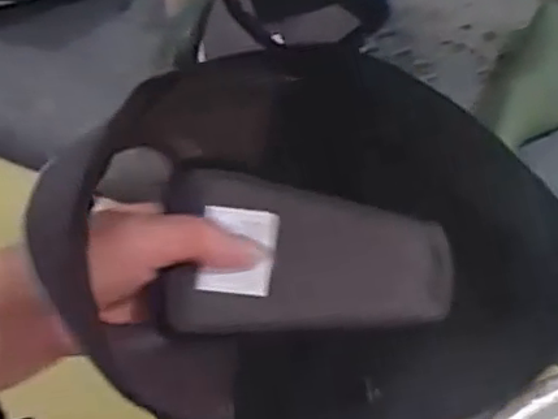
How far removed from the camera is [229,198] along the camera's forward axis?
1.188 ft

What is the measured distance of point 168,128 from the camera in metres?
0.350

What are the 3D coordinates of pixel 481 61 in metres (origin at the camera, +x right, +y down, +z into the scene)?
(0.216, -0.157, 0.795)

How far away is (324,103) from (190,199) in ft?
0.255

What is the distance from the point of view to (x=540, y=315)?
1.089 feet

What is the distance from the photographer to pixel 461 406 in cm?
30.9

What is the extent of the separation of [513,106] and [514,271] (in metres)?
0.381

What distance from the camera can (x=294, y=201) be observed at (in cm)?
36.1

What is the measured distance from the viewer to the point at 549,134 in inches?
27.97

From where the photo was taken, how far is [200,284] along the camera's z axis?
0.352 metres

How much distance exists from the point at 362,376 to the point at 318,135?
0.367 feet

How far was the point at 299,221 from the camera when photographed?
14.14 inches

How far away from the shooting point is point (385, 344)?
331 millimetres

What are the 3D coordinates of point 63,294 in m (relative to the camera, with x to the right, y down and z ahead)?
(-0.084, 0.034, 0.314)

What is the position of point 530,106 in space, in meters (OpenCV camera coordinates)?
(0.237, -0.098, 0.696)

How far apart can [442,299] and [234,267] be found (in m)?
0.098
